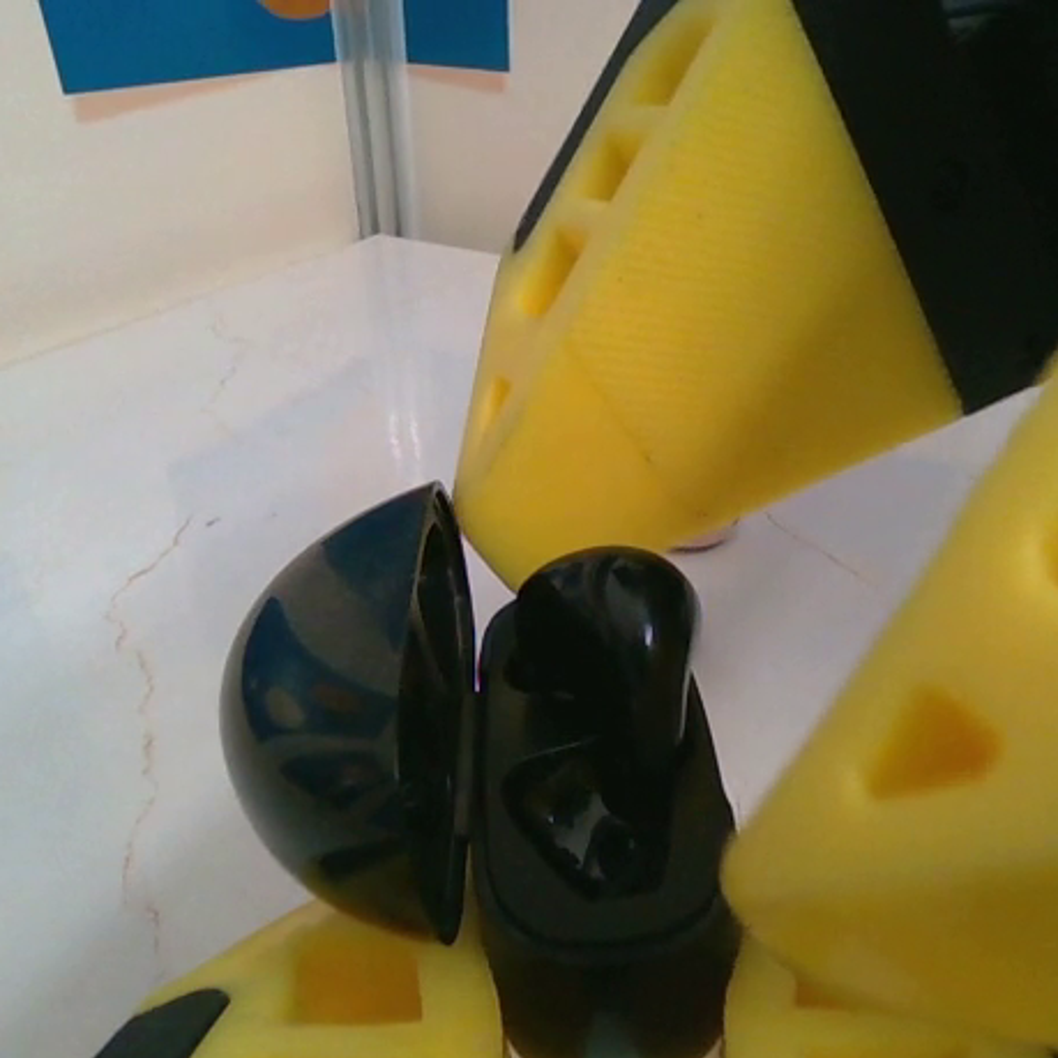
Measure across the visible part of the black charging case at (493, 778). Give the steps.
Real size ≈ 4.8 cm
Endpoints: (264, 596), (729, 966)
Apparent size = √((729 - 264)² + (966 - 596)²) = 594 px
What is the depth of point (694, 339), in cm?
9.2
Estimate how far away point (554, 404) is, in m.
0.09
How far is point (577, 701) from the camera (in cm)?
8.1
